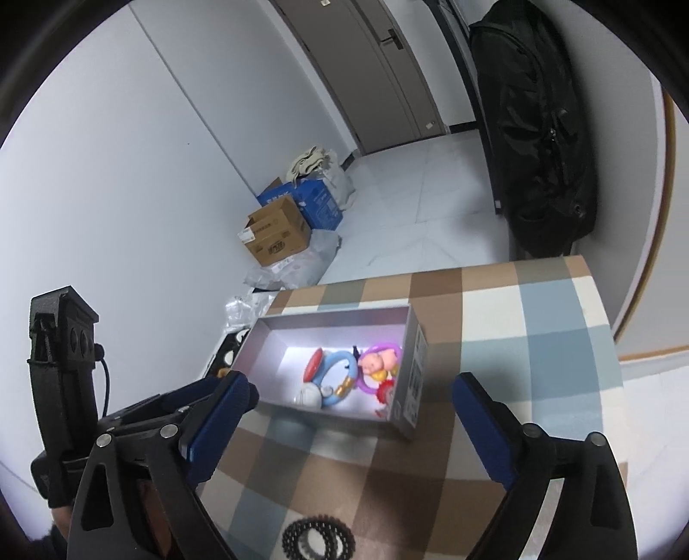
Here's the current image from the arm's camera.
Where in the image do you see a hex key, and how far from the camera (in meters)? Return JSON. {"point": null, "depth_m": null}
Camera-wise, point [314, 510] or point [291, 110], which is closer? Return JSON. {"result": "point [314, 510]"}
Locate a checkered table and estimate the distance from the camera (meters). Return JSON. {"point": [516, 344], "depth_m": 0.199}
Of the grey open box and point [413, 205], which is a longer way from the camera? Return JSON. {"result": "point [413, 205]"}
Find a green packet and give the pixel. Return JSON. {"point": null}
